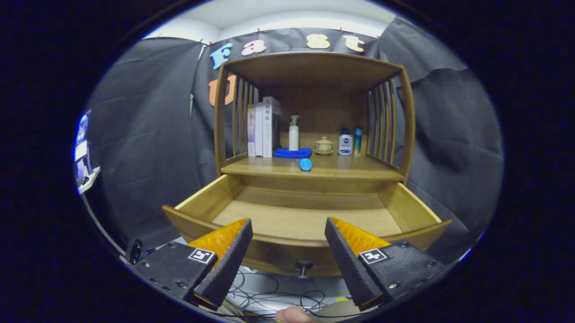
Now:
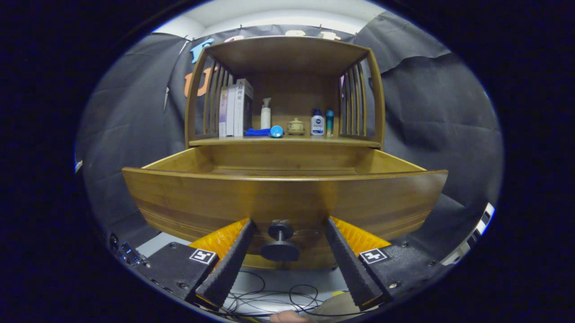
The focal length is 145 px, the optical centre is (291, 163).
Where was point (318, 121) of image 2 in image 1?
[346, 140]
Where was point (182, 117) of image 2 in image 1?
[210, 125]
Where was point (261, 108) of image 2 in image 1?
[289, 126]
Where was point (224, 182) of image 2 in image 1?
[262, 242]
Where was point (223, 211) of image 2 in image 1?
[260, 254]
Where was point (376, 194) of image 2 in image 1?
hidden
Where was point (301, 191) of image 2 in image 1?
[321, 251]
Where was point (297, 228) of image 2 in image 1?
[314, 267]
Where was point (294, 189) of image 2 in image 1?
[316, 250]
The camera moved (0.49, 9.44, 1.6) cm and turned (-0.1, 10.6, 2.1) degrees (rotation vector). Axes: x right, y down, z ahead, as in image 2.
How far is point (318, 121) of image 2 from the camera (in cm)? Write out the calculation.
Match in image 1: (346, 140)
Lens distortion: too large to triangulate
Depth by eye ≈ 61.6 cm
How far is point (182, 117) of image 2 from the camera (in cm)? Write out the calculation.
Match in image 1: (210, 125)
Lens distortion: too large to triangulate
Depth by eye ≈ 85.3 cm
